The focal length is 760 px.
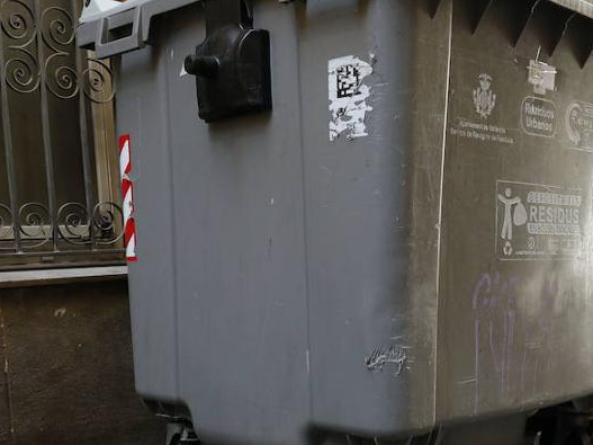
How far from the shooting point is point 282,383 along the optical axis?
2.25m

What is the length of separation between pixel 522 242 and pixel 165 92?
1283mm

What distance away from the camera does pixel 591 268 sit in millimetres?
2636

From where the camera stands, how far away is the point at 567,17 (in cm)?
241

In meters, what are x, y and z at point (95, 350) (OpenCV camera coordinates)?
(-0.87, 0.56, 3.32)

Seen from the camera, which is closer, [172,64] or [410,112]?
[410,112]

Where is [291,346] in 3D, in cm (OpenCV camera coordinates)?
(-1, 37, 222)

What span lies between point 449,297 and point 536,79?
0.77 meters

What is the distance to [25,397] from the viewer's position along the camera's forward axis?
3117mm

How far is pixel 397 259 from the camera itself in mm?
1982

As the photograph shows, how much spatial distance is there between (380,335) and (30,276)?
1.72 metres

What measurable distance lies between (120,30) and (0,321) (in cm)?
124

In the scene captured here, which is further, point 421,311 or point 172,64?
point 172,64

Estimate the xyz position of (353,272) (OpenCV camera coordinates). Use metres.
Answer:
(0.16, 0.14, 2.05)

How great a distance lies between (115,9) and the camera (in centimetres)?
282

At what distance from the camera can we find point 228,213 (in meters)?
2.43

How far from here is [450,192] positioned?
213 cm

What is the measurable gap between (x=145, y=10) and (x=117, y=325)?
142 centimetres

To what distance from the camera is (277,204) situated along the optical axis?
2.26 m

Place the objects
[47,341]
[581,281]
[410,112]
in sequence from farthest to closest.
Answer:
[47,341]
[581,281]
[410,112]

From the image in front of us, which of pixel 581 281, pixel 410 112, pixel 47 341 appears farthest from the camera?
pixel 47 341

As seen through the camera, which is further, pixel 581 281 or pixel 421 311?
pixel 581 281

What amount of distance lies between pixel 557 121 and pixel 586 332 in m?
0.75
